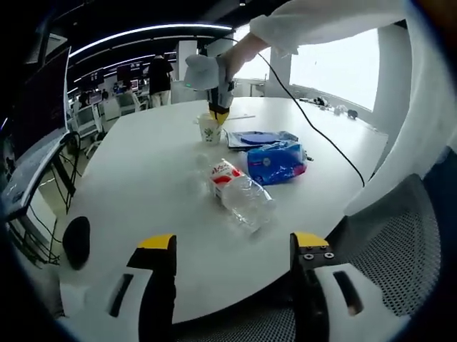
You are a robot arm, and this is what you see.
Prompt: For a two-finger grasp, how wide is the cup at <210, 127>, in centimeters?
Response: 5.8 cm.

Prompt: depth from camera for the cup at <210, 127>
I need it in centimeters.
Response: 39.1 cm.

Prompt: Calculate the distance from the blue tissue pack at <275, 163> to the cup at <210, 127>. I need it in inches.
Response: 7.7 in.

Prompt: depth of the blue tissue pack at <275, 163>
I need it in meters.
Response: 0.312 m.

